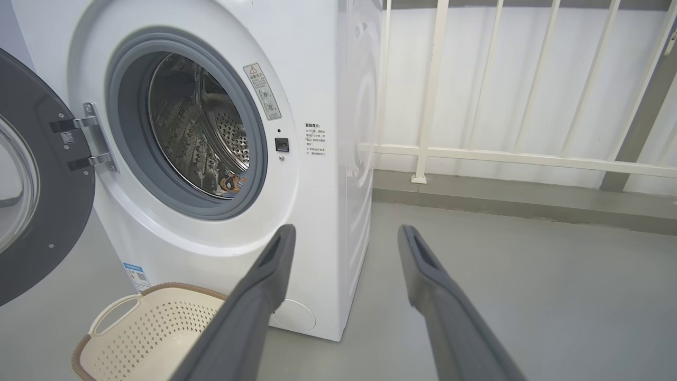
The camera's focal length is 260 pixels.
How much extra depth does the surface at column 433, row 150 have over the surface at column 300, row 85?
A. 702 mm
B. 356 mm
C. 1381 mm
A

How much extra depth does the surface at column 424, row 167 have over the surface at column 293, row 338?
A. 242 mm
B. 113 mm
C. 1111 mm
D. 518 mm
D

How much extra depth does the white railing near column 528, row 159 have over the surface at column 70, row 346?
A. 448 mm
B. 1432 mm
C. 801 mm
D. 250 mm
A

Tell me the distance from the viewpoint to the surface at column 121, row 271.
A. 1233 mm
B. 760 mm
B

What distance separates the surface at column 566, row 35 from the camera?
A. 422 mm
B. 834 mm
C. 1646 mm
B

